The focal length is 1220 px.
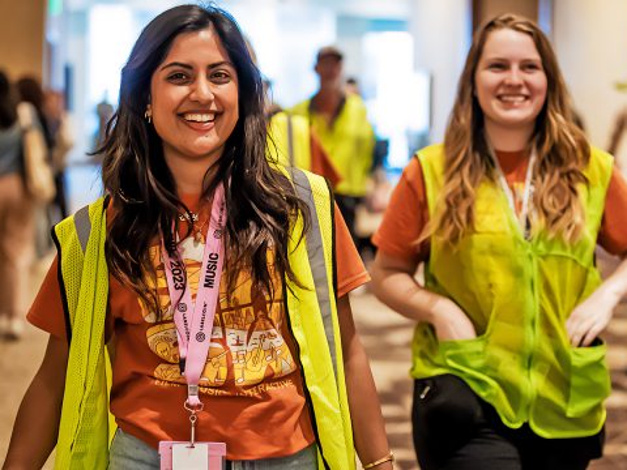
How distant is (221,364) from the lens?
2.01 metres

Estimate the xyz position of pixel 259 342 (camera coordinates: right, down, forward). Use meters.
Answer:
(-0.09, 0.18, 2.03)

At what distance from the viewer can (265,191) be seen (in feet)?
6.83

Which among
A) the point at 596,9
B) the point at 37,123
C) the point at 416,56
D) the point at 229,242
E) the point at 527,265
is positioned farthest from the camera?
the point at 416,56

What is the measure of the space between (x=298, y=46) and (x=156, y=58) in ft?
59.8

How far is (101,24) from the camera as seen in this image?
20.1m

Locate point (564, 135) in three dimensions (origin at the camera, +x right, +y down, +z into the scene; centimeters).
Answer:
(59, -23, 284)

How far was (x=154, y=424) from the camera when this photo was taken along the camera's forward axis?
2024 millimetres

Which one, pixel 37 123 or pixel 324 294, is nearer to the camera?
pixel 324 294

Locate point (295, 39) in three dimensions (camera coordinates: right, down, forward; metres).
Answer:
(-0.29, -3.21, 20.08)

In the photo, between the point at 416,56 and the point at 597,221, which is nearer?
the point at 597,221

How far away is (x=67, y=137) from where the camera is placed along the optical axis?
1199 cm

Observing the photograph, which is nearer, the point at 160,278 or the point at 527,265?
the point at 160,278

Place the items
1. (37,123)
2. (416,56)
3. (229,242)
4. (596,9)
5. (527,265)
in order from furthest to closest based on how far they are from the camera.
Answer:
1. (416,56)
2. (596,9)
3. (37,123)
4. (527,265)
5. (229,242)

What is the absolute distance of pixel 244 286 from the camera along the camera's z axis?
6.69 feet

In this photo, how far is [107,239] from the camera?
6.76 ft

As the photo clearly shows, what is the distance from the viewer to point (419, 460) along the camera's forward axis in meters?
2.78

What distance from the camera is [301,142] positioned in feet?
18.7

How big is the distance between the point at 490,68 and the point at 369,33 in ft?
58.6

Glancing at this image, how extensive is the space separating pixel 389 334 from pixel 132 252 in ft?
20.4

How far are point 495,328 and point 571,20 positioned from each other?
36.5 feet

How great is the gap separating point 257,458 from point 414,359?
38.6 inches

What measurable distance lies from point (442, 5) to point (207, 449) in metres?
13.9
